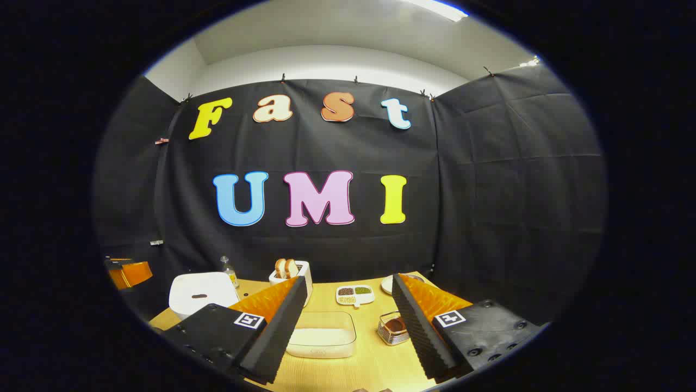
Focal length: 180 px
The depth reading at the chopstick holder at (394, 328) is 33.8 cm.
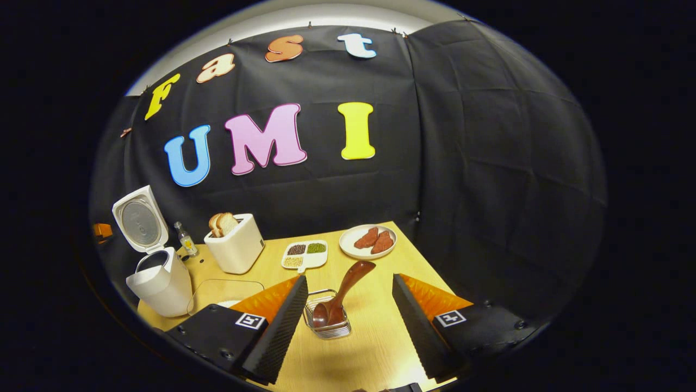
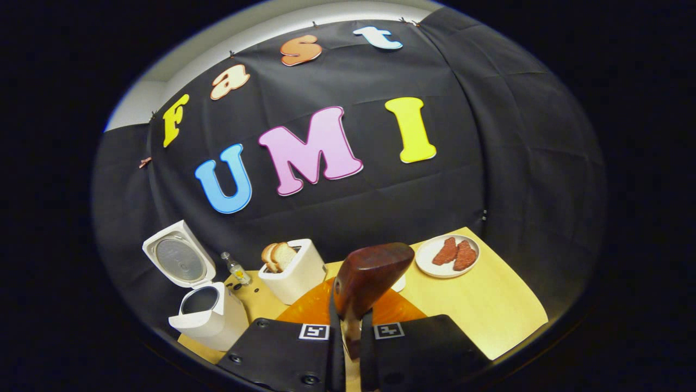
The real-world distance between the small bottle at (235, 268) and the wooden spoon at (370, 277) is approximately 75.3 cm.
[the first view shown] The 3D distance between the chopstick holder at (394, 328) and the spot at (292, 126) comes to 111.0 cm.
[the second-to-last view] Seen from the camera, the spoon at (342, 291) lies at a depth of 25.9 cm.
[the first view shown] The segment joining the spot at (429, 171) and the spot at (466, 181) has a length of 27.0 cm.
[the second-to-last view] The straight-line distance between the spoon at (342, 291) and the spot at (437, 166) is 81.8 cm.
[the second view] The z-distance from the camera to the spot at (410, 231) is 102.4 cm.
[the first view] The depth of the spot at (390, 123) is 104.0 cm.
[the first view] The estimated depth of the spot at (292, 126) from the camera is 86.6 cm.
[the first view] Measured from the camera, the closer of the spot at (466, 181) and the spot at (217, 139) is the spot at (217, 139).
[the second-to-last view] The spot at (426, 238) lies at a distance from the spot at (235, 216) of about 101.5 cm.
